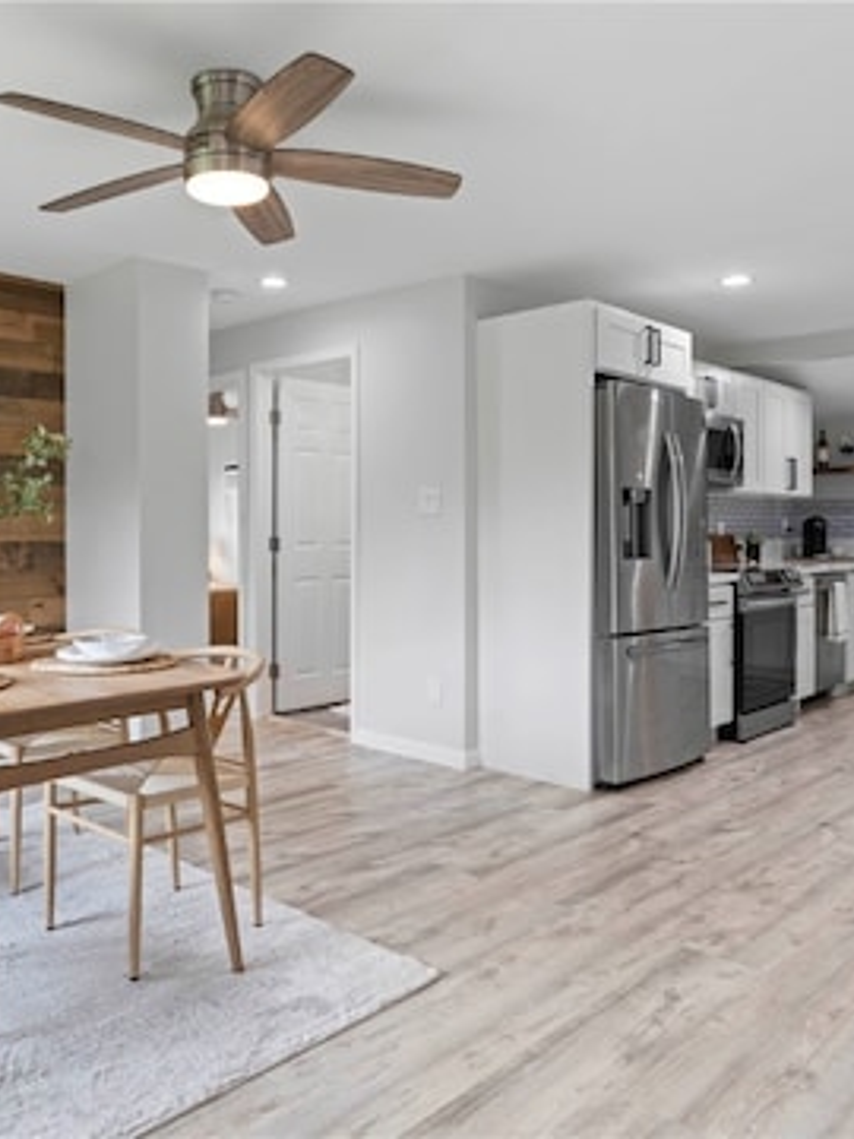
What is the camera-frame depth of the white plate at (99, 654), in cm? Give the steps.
Edge pixels: (55, 656), (156, 650)
Real size across the view ≈ 26.5 cm
Size in the image = sqrt((156 - 55)^2 + (656 - 650)^2) = 101 px
Focal length ≈ 980 px
Distance = focal length * real size / size in the image = 980 * 26.5 / 101 = 257.1 cm
